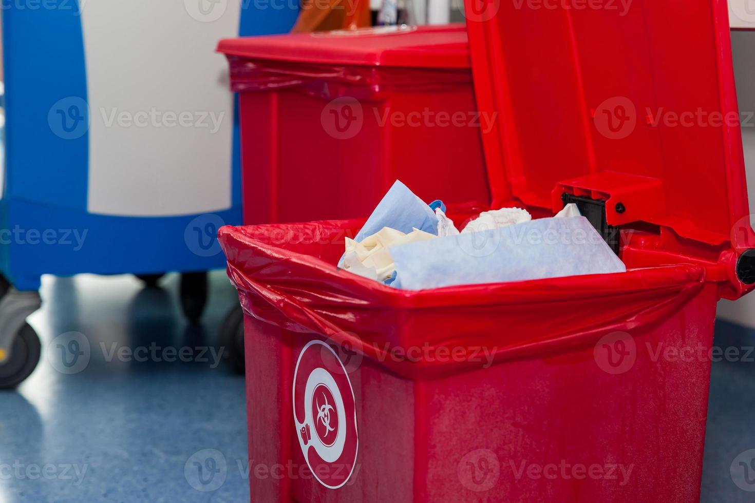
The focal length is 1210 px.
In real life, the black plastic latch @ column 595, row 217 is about 0.10 m long.
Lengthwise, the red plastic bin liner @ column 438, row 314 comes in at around 0.51 m.
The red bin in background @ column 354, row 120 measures 0.39 m across.
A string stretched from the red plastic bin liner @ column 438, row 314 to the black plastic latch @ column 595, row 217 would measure 0.38 m.
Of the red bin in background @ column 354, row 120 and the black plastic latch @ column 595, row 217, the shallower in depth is the black plastic latch.
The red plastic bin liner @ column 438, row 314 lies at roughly 1.31 m from the camera.
